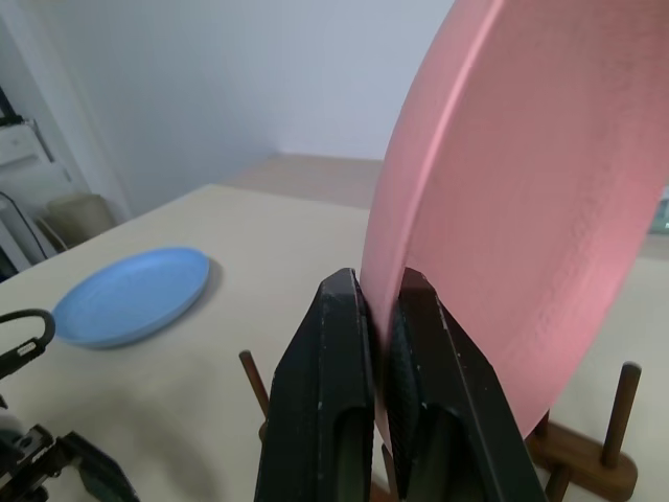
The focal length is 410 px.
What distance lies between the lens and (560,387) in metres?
0.18

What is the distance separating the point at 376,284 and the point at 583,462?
0.24 meters

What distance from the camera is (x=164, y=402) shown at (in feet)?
1.19

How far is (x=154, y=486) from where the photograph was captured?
29.2cm

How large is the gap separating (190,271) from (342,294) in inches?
20.40

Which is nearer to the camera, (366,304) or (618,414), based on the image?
(366,304)

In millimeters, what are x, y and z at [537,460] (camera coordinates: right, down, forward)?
(124, 125, 243)

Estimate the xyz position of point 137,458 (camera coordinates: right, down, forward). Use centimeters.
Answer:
(-14.8, 16.1, 31.6)

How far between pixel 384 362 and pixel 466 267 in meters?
0.07

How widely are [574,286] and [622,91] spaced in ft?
0.28

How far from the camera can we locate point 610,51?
131mm

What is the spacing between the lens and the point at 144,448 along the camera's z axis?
32.3cm

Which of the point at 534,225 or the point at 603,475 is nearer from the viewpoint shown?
the point at 534,225

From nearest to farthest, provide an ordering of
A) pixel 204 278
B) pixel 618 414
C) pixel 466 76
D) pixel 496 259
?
pixel 466 76 → pixel 496 259 → pixel 618 414 → pixel 204 278

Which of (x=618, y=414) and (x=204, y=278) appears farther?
(x=204, y=278)

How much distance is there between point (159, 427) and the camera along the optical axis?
0.34 m

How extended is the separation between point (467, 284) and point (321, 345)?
8.8 cm

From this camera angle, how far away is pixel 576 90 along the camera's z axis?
136 mm

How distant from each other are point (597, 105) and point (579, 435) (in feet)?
0.64

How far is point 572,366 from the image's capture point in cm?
18.4

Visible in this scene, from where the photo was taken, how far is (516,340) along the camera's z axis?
17.8cm

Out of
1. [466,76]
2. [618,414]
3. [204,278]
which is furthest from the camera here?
[204,278]

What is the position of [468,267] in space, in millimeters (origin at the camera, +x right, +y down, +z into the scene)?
(45, 5, 133)
